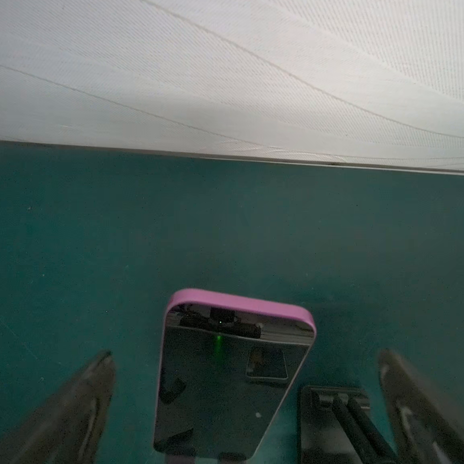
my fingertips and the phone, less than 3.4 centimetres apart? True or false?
False.
